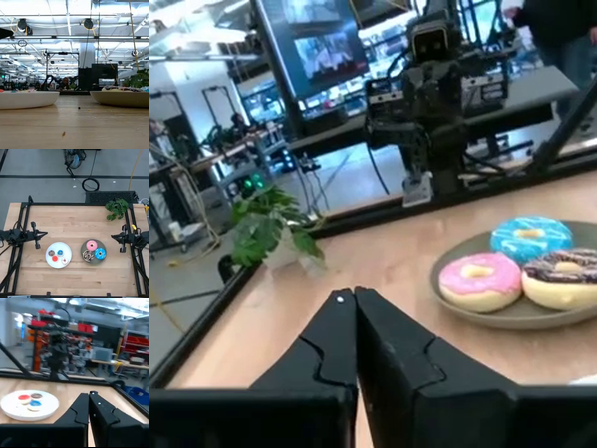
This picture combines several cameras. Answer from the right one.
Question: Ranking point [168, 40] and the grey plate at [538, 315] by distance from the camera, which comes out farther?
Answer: point [168, 40]

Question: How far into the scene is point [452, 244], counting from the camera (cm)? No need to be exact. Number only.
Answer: 58

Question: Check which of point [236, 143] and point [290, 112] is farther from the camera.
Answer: point [236, 143]

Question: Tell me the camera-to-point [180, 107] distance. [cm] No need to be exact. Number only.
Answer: 438

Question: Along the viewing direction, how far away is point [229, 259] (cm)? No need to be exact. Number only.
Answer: 73

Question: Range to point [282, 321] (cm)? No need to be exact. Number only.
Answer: 51

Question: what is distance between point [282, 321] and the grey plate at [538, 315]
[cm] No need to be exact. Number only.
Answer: 29

